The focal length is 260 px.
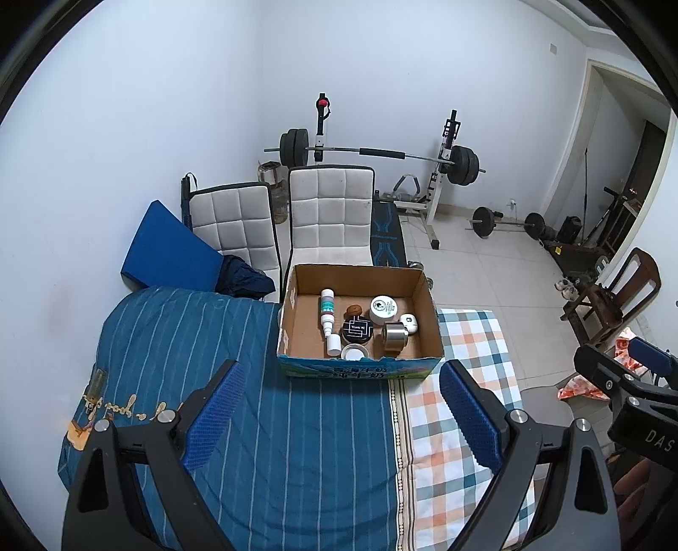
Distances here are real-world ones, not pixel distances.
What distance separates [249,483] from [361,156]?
2.186 metres

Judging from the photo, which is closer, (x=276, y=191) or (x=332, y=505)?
(x=332, y=505)

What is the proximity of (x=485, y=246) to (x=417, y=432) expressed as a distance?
209.9cm

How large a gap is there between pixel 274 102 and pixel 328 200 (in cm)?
125.6

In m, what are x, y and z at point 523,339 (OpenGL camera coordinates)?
(1.257, -0.357, -1.451)

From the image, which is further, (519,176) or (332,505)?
(519,176)

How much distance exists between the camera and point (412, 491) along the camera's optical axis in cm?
38.4

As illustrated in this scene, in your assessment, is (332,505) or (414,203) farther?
(414,203)

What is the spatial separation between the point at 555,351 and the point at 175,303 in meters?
2.202

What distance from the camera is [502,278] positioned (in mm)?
1832

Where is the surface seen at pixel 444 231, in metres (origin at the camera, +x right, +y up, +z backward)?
(0.933, 0.508, -2.184)

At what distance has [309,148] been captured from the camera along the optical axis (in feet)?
5.451

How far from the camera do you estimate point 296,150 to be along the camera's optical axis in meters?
1.578

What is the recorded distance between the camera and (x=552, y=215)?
219.9 cm

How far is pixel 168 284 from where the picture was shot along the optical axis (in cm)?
75.4

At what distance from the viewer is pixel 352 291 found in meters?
0.691

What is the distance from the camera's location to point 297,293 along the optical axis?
68.2 cm

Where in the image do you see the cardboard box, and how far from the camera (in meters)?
[360, 322], 0.620 meters
